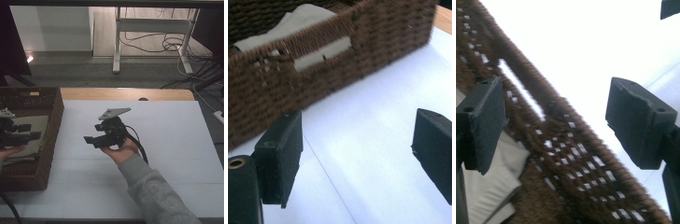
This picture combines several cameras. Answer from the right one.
depth of the spot at (x=556, y=64)	12.5 in
the spot at (x=586, y=100) observed depth	11.9 in
the spot at (x=465, y=128) depth from viewpoint	2.9 in
